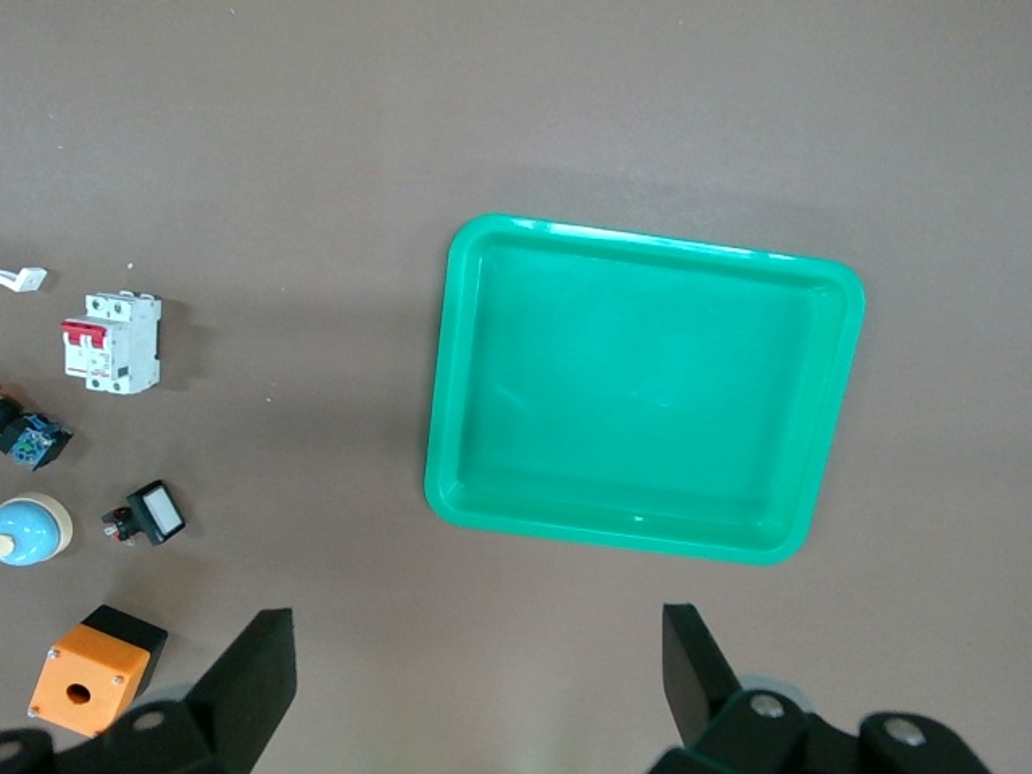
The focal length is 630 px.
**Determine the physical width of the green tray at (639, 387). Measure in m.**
0.33

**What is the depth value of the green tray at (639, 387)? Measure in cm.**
54

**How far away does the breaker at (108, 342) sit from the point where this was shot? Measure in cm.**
47

